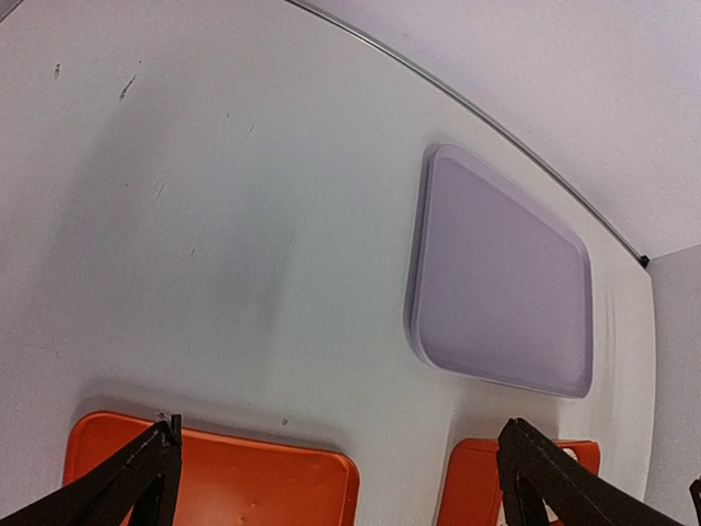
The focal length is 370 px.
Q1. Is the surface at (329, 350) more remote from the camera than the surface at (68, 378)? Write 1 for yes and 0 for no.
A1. 1

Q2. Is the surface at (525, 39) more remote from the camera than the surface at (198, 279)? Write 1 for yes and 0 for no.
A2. 1

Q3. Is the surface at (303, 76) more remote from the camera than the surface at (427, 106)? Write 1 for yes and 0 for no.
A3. 0

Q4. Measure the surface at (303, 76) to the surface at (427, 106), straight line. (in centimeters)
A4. 14.5cm.

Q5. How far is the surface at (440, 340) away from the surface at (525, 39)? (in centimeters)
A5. 34.4cm.

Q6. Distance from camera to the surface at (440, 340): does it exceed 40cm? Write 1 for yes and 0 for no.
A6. 0

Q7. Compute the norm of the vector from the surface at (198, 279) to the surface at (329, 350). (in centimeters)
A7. 9.9cm.

